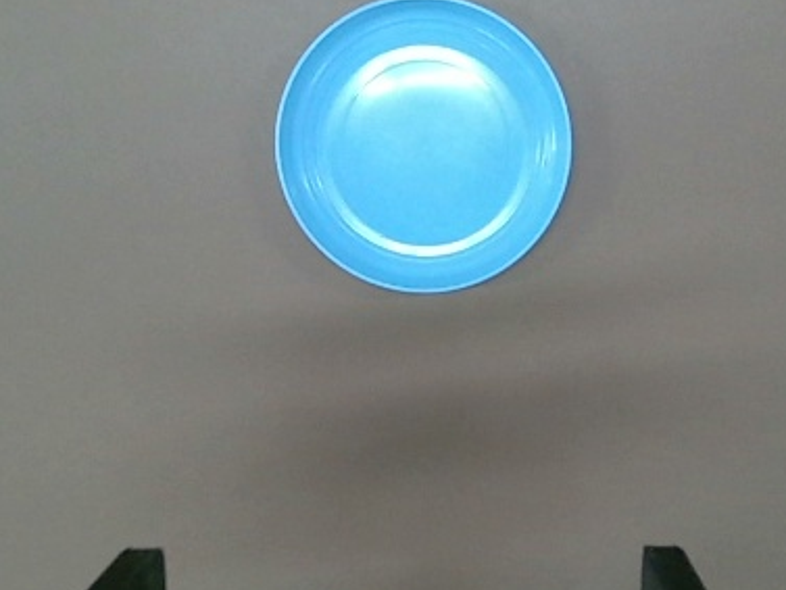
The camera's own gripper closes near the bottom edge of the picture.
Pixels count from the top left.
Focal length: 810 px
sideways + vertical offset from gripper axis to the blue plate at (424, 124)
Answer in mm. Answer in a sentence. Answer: The gripper should go 13 mm to the left and 120 mm up.
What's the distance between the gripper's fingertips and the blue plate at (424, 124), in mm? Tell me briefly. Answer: About 418 mm from the blue plate at (424, 124).
